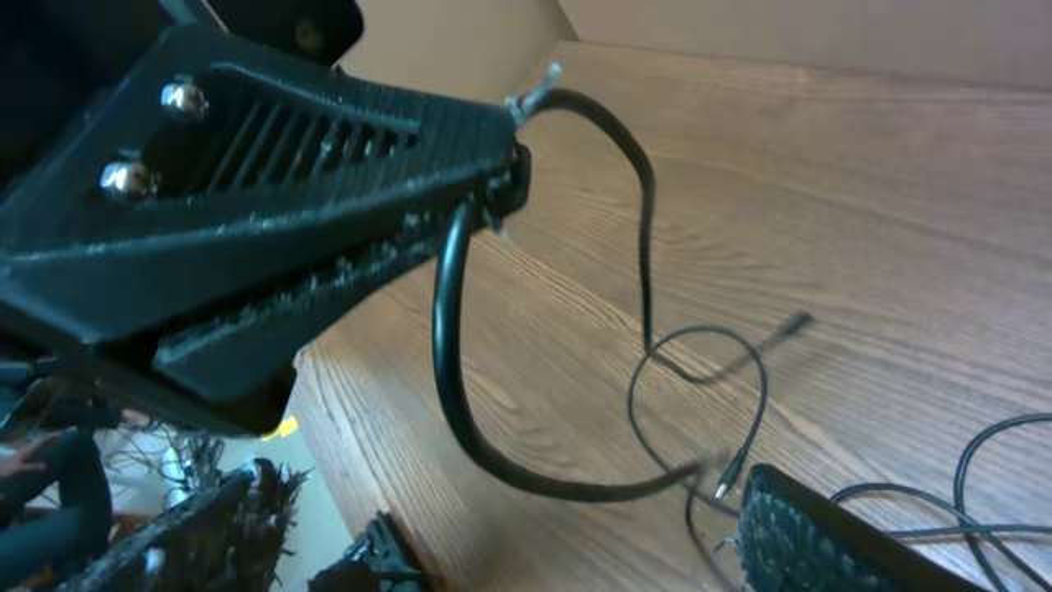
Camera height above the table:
0.500 m
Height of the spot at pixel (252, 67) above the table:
0.477 m
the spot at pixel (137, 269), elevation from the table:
0.476 m
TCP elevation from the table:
0.417 m
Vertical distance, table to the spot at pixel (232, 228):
0.471 m
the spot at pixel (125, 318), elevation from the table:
0.471 m
